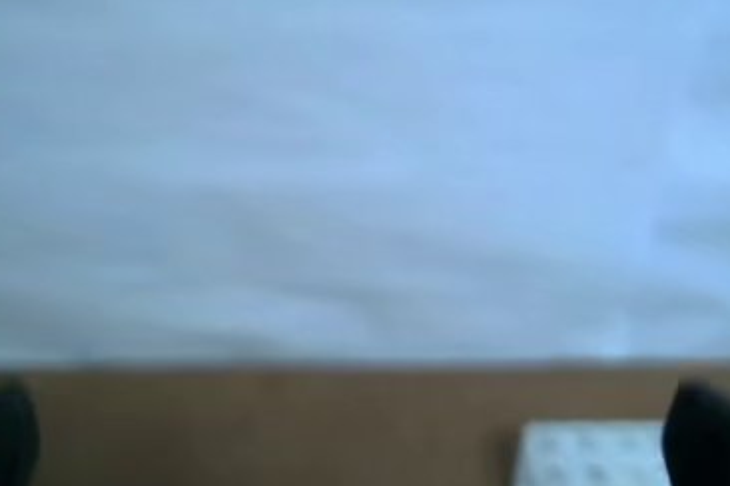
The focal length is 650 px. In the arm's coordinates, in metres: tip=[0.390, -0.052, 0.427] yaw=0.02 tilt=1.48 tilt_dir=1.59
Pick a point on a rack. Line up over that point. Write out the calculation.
Rack: pixel (593, 475)
Spot straight below the gripper: below the picture
Error right in the picture ≈ 0.153 m
Error up in the picture ≈ 0.219 m
Picture right, in the arm's axes = (cos(yaw), sin(yaw)) = (cos(0.02), sin(0.02)) = (1.000, 0.020)
Picture up, in the arm's axes = (-sin(yaw), cos(yaw)) = (-0.020, 1.000)
Move = error right * picture right + error up * picture up = 0.153 * (1.000, 0.020) + 0.219 * (-0.020, 1.000) = (0.149, 0.222) m
Target = tip + move = (0.390, -0.052) + (0.149, 0.222) = (0.539, 0.170) m
Length of the move = sqrt(0.149^2 + 0.222^2) = 0.267 m
Already lined up (within 0.02 m)? 0.267 >= 0.02, so no
